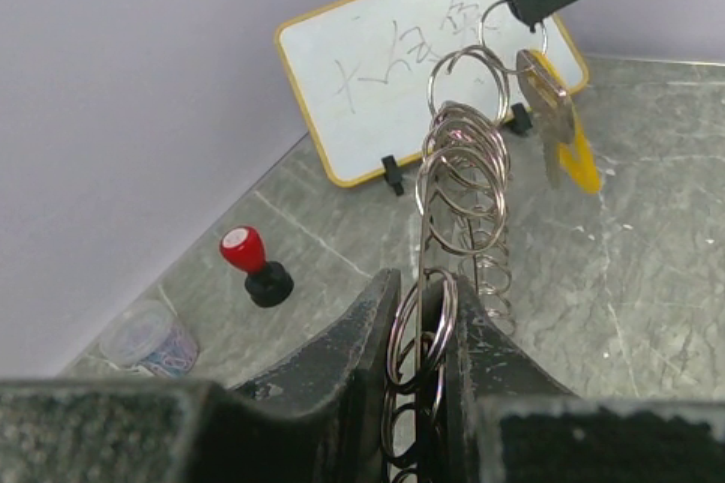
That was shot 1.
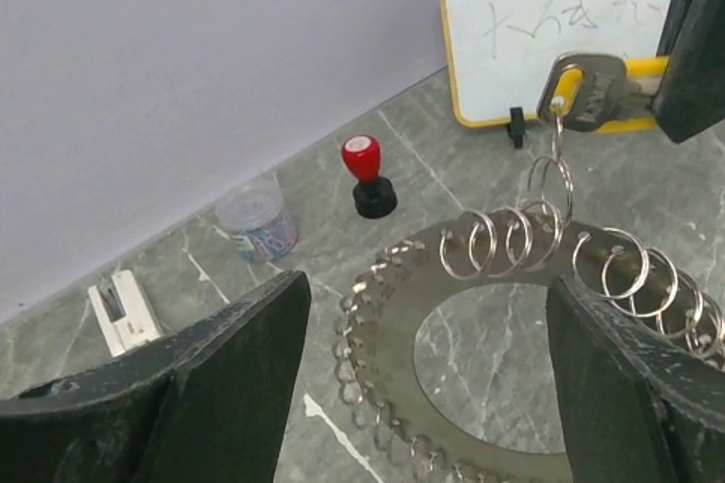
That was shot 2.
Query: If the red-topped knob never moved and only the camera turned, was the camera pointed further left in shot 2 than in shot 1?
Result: yes
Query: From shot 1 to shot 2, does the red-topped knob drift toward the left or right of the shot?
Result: right
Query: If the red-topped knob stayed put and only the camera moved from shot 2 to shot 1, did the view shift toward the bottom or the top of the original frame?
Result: the top
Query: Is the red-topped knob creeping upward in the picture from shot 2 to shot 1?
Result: no
